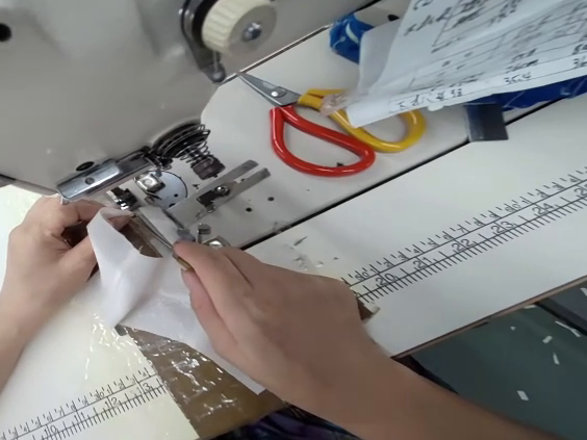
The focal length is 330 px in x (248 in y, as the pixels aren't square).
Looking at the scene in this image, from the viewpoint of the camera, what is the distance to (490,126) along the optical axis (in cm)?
29.4

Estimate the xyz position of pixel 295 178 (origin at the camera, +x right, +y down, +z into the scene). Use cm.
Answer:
(0.0, -4.1, 27.4)

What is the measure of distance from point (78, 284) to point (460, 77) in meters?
0.255

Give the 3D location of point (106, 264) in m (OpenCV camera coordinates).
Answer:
(-0.116, 0.040, 0.194)

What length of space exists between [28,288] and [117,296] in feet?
0.197

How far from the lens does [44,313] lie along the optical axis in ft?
0.571

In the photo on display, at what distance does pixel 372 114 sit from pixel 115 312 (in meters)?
0.227

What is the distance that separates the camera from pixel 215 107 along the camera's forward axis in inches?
11.69

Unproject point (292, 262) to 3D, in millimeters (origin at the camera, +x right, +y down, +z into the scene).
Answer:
(-2, 38, 247)

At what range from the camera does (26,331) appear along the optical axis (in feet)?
0.557

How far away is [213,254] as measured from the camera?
0.183 meters

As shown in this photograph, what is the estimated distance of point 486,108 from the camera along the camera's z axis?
0.983ft

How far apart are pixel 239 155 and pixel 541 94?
0.180 metres

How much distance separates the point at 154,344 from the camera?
8.31 inches

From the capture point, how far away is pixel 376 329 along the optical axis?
0.234m

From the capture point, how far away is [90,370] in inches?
7.76
